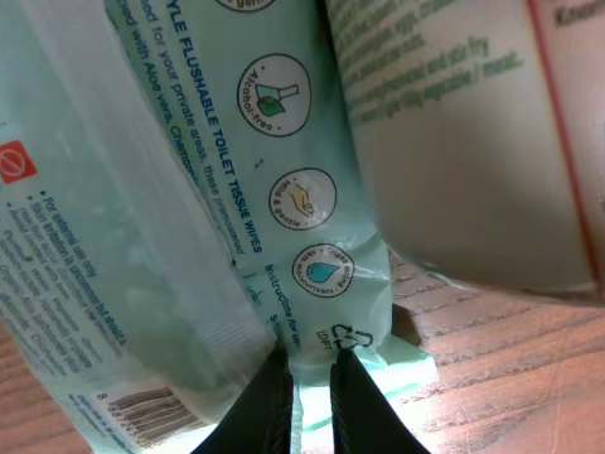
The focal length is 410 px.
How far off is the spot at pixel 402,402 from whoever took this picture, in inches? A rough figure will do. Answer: 4 in
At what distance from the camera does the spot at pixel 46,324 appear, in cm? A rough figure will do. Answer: 7 cm
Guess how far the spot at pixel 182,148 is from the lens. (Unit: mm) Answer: 68 mm
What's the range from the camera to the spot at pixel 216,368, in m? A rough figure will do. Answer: 0.08 m
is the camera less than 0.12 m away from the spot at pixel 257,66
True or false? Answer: true
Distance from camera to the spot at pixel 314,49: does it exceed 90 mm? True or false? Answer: false
